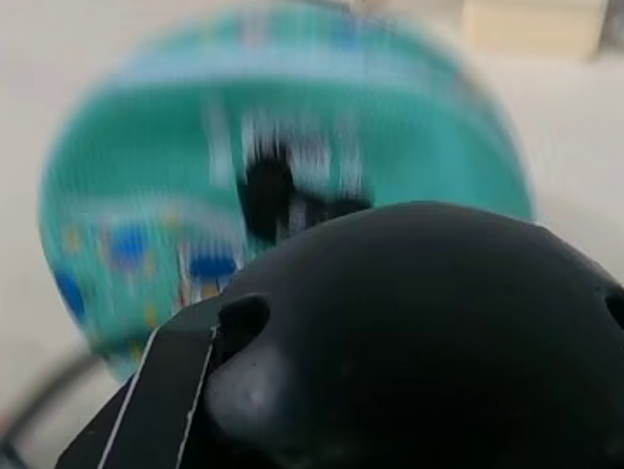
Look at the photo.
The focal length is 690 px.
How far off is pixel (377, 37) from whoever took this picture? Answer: It's 214 mm away.
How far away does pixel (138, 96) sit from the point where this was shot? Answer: The depth is 220 mm.
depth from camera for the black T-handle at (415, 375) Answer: Maybe 59 mm.
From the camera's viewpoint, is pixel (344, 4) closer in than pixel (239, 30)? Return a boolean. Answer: false
